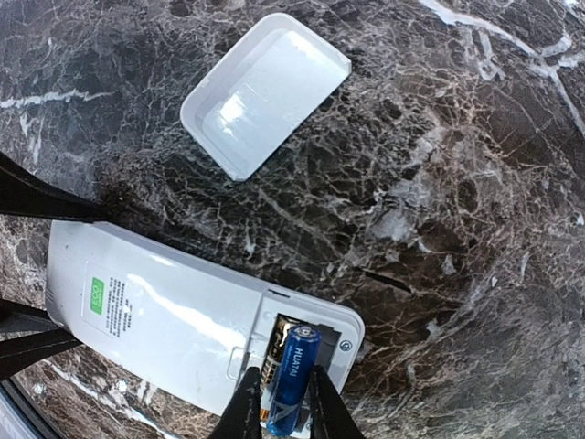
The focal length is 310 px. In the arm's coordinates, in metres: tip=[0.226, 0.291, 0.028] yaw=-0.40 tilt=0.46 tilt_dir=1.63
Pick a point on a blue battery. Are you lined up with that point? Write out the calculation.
Blue battery: pixel (302, 347)
Going straight down, the gripper lands at: (284, 379)
Gap right in the picture: about 0.007 m
Gap up in the picture: about 0.015 m
Picture right, in the arm's axes = (cos(yaw), sin(yaw)) = (cos(-0.40), sin(-0.40)) = (0.921, -0.389)
Picture up, in the arm's axes = (-sin(yaw), cos(yaw)) = (0.389, 0.921)
Move = gap right * picture right + gap up * picture up = 0.007 * (0.921, -0.389) + 0.015 * (0.389, 0.921) = (0.012, 0.011) m
Target = tip + move = (0.226, 0.291) + (0.012, 0.011) = (0.238, 0.302) m
Length of the move = sqrt(0.012^2 + 0.011^2) = 0.016 m
Lined up (within 0.02 m)? 0.016 < 0.02, so yes
